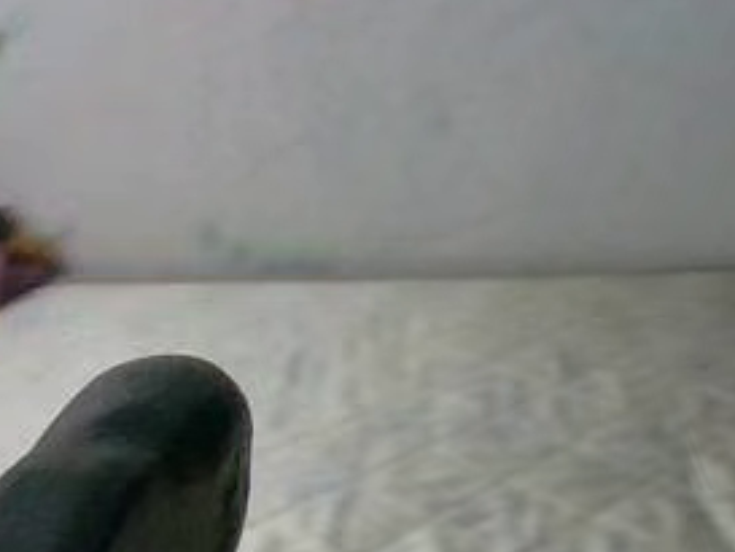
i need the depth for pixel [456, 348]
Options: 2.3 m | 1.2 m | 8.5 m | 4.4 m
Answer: 1.2 m
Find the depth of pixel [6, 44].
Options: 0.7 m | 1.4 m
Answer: 1.4 m
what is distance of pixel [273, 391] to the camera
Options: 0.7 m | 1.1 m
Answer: 1.1 m
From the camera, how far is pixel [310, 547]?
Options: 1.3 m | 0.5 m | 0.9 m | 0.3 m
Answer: 0.9 m
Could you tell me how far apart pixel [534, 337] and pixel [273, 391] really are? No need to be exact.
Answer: 0.3 m
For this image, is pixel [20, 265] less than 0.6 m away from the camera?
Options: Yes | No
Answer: No
